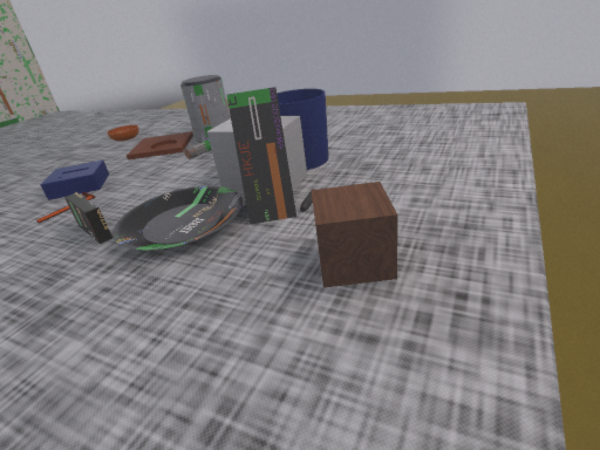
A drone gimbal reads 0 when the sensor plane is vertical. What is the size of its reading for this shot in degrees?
30
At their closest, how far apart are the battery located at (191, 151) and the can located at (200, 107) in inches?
0.7
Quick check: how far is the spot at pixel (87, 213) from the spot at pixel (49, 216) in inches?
5.6
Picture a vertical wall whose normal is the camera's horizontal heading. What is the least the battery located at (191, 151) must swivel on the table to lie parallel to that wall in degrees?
51
